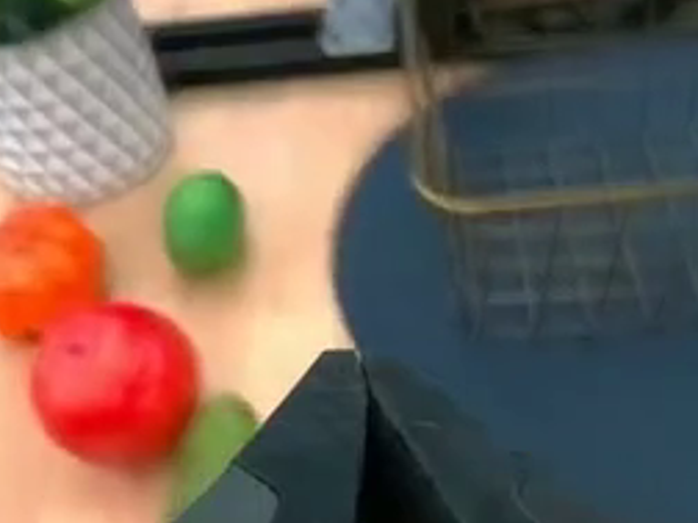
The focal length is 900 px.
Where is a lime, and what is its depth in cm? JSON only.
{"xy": [200, 214], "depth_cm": 51.6}
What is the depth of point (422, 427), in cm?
8.4
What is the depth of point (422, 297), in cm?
49.5
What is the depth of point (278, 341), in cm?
49.4
